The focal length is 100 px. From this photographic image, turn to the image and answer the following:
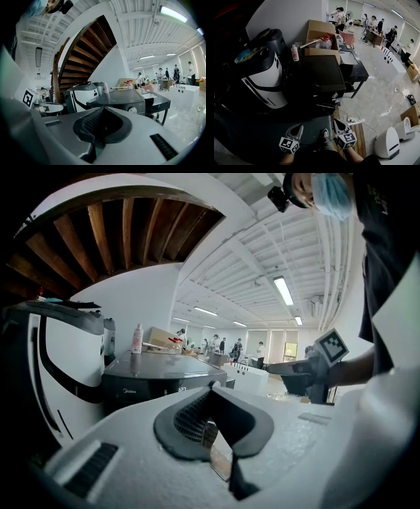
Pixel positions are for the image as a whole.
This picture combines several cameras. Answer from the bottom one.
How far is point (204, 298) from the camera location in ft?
11.980

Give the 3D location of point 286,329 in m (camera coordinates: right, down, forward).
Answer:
(3.718, -0.490, 4.211)

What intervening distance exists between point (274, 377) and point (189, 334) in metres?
4.793

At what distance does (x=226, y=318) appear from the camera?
499.6 cm

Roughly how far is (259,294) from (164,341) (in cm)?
289.5

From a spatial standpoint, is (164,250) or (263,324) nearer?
(164,250)

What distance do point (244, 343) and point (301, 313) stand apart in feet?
9.603

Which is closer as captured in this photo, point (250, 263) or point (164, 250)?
point (164, 250)

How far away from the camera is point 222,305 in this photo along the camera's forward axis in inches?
159.80

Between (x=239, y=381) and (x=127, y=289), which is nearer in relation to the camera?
(x=127, y=289)

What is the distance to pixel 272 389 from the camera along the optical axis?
2.770 meters

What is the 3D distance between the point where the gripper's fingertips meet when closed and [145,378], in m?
0.331

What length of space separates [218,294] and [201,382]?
3.234 meters

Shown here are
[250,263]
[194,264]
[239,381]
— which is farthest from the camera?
[239,381]

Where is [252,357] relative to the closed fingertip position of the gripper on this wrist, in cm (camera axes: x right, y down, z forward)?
(209.2, 82.9, 460.3)

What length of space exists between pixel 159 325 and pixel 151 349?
0.795 meters

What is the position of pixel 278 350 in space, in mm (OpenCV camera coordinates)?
(3299, 536, 4250)

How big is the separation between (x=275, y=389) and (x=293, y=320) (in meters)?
3.057

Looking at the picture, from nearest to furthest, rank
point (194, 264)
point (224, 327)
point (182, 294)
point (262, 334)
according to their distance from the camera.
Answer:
1. point (194, 264)
2. point (182, 294)
3. point (262, 334)
4. point (224, 327)

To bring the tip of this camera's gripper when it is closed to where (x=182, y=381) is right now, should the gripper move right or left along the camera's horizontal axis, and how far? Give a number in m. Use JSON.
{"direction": "left", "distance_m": 0.123}

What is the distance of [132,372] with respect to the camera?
0.329 meters

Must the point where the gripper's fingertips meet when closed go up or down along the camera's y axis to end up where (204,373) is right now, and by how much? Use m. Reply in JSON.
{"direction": "down", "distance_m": 0.123}

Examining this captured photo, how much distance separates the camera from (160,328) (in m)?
1.698

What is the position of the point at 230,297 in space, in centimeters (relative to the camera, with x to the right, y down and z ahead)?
(70.5, -147.8, 324.4)

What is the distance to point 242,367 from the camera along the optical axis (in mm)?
3250

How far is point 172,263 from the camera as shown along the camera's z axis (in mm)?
1584

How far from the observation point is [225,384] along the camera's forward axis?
22.11 inches
